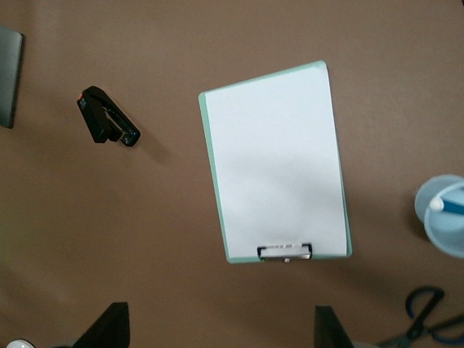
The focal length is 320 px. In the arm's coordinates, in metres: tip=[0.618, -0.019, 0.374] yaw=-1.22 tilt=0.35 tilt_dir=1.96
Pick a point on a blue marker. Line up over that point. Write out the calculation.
Blue marker: pixel (454, 207)
Where the gripper would land: (316, 205)
Error right in the image ≈ 0.191 m
Error up in the image ≈ 0.006 m
Image right, in the arm's axes = (cos(yaw), sin(yaw)) = (cos(-1.22), sin(-1.22)) = (0.344, -0.939)
Image up, in the arm's axes = (-sin(yaw), cos(yaw)) = (0.939, 0.344)
Move = error right × image right + error up × image up = 0.191 × (0.344, -0.939) + 0.006 × (0.939, 0.344) = (0.071, -0.177) m
Goal = tip + move = (0.618, -0.019) + (0.071, -0.177) = (0.689, -0.196) m
Length of the move = √(0.071² + (-0.177)²) = 0.191 m
Already lined up (within 0.02 m)? 0.191 ≥ 0.02, so no
